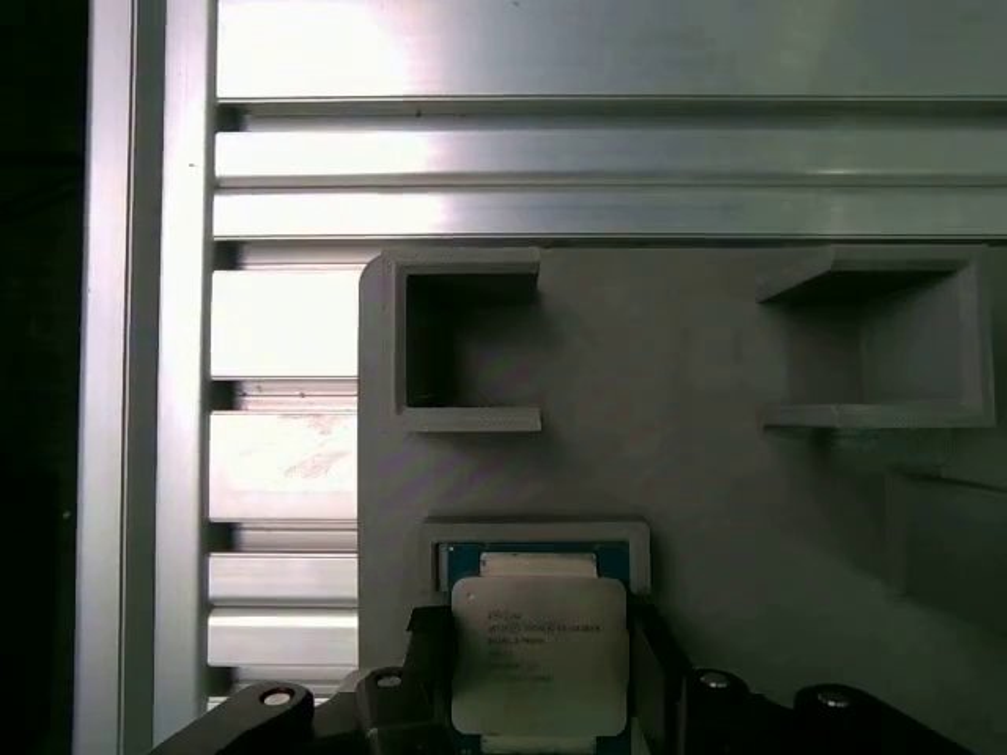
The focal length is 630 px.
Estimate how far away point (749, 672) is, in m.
0.165
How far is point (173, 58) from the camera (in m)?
0.179
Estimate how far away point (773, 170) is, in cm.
17.7
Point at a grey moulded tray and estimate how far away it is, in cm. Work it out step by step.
Pixel: (883, 323)
Endpoints: (783, 339), (988, 334)
Size in the image = √((988 − 783)² + (339 − 334)²) = 205 px
Physical size ≈ 4.7 cm
Depth = focal length × physical size ÷ size in the image = 630 × 4.7 ÷ 205 = 14.4 cm
